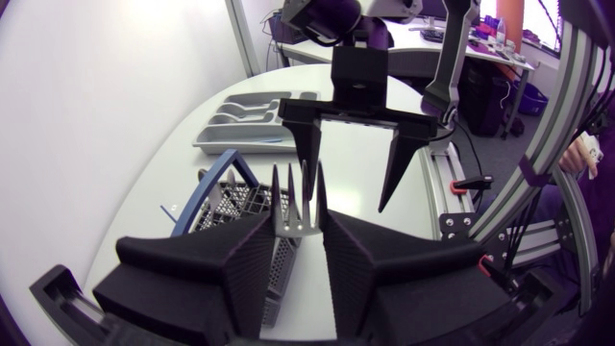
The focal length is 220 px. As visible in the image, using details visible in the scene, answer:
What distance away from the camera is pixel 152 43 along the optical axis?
2.102 feet

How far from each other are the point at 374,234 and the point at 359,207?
387mm

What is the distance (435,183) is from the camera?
0.382 metres

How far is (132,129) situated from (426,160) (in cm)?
90.7

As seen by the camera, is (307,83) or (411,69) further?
(411,69)

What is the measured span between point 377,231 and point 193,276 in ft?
0.179

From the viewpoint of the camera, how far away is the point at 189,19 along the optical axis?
814 mm

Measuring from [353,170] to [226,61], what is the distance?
106.3 centimetres

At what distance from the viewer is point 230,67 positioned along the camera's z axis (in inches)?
47.48

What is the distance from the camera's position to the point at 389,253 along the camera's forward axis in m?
0.044

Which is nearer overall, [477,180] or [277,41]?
[477,180]

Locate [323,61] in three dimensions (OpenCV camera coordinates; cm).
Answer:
(13.5, -51.2, 109.3)

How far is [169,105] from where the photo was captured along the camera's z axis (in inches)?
31.07

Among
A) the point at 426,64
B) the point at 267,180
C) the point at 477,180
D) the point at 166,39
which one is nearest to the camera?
the point at 477,180

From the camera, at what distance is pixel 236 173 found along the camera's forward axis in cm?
55.9

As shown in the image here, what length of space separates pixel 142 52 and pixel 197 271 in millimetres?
912

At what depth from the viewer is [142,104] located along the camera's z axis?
65.0 cm

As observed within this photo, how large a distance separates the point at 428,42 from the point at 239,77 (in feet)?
4.225

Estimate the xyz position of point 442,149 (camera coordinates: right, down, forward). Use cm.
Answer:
(33.1, -1.7, 42.3)

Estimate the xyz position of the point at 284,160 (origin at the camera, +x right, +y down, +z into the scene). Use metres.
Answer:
(-0.035, 0.011, 0.558)

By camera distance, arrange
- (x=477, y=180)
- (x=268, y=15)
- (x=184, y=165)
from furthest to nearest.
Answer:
1. (x=268, y=15)
2. (x=184, y=165)
3. (x=477, y=180)

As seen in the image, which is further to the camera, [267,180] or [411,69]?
[411,69]

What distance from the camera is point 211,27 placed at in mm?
985
